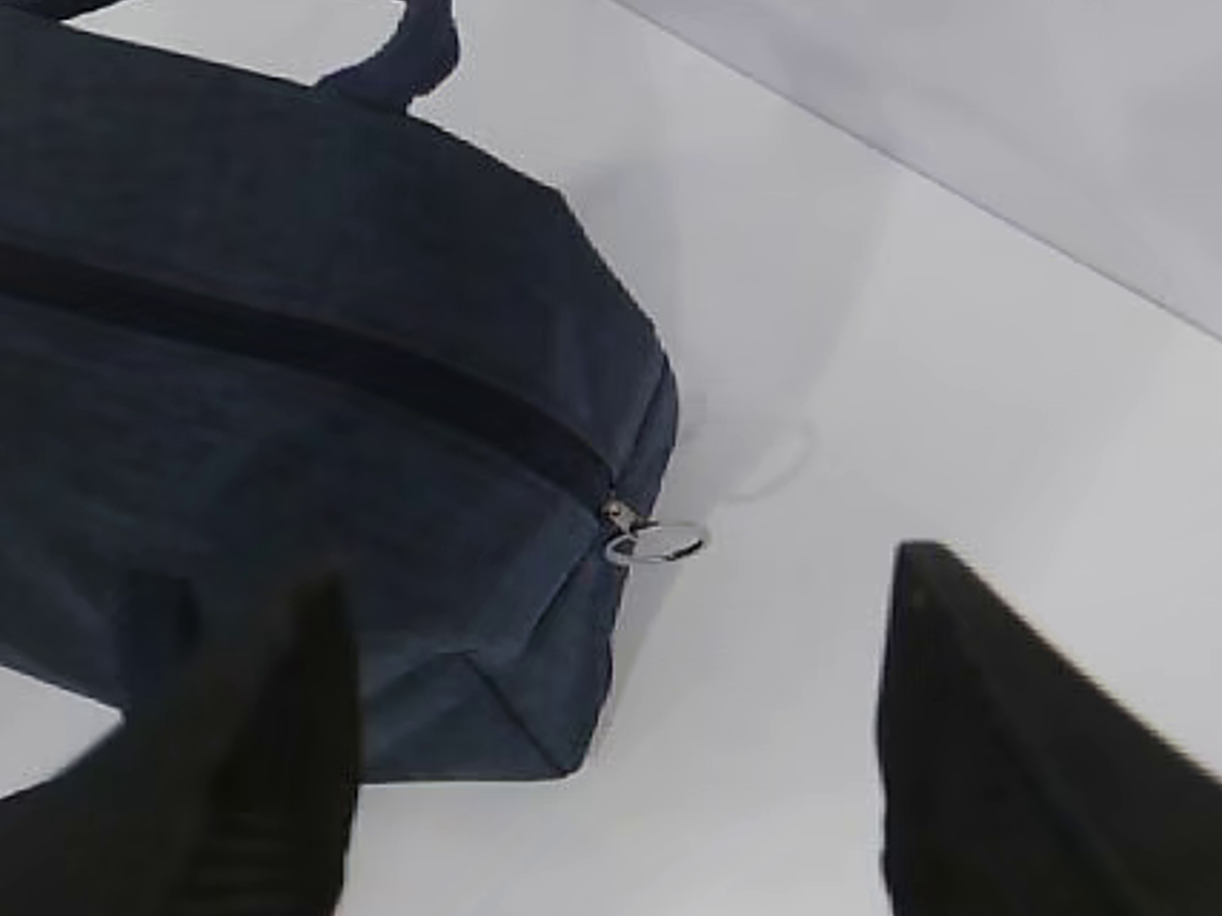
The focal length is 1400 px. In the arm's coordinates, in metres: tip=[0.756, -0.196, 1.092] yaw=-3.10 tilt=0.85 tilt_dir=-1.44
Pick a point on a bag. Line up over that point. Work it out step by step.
Bag: at (78, 316)
Spot straight below the gripper: (695, 872)
Error right in the picture ≈ -0.119 m
Error up in the picture ≈ 0.099 m
Picture right, in the arm's axes = (cos(yaw), sin(yaw)) = (cos(-3.10), sin(-3.10)) = (-0.999, -0.042)
Picture up, in the arm's axes = (-sin(yaw), cos(yaw)) = (0.042, -0.999)
Move = error right × picture right + error up × picture up = -0.119 × (-0.999, -0.042) + 0.099 × (0.042, -0.999) = (0.123, -0.094) m
Target = tip + move = (0.756, -0.196) + (0.123, -0.094) = (0.879, -0.290) m
Distance to move = √(0.123² + (-0.094)²) = 0.155 m
Lined up before moving (within 0.02 m)? 0.155 ≥ 0.02, so no
